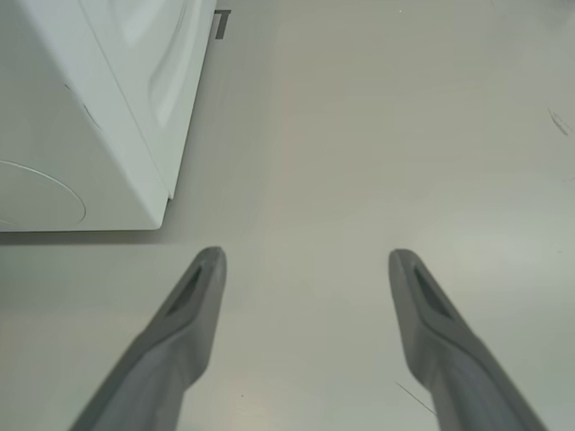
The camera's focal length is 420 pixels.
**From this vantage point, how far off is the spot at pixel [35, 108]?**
Along the camera's viewing axis, the spot at pixel [35, 108] is 26.4 centimeters out.

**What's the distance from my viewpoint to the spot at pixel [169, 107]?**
From where the picture was taken, the spot at pixel [169, 107] is about 41.6 centimeters away.

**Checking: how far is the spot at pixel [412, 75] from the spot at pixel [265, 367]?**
The straight-line distance between the spot at pixel [412, 75] and the spot at pixel [265, 367] is 41.6 centimeters.

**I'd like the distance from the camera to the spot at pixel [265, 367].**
From the viewpoint of this photo, the spot at pixel [265, 367] is 34.6 centimeters away.

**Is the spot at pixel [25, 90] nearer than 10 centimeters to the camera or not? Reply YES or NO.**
NO

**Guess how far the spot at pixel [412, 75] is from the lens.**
In camera coordinates, the spot at pixel [412, 75] has a depth of 55.3 centimeters.

